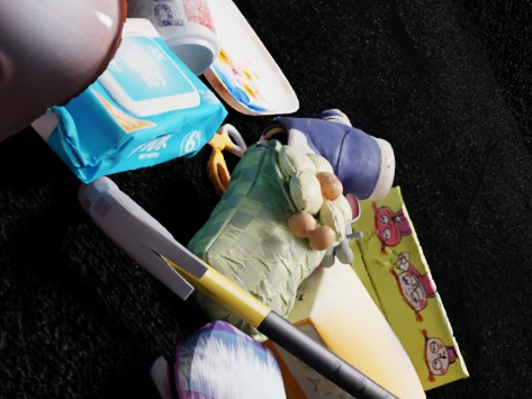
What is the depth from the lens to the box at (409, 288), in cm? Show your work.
Edges: (365, 200), (436, 388)
True size parallel to the image plane ≈ 22.1 cm
Size in the image = √((436 - 365)² + (388 - 200)²) = 201 px
Focal length ≈ 1030 px
Distance = focal length × true size / size in the image = 1030 × 22.1 / 201 = 113.2 cm
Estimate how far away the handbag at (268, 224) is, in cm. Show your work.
Edges: (316, 153), (214, 320)
True size parallel to the image plane ≈ 16.4 cm
Size in the image = √((316 - 214)² + (320 - 153)²) = 196 px
Distance = focal length × true size / size in the image = 1030 × 16.4 / 196 = 86.2 cm
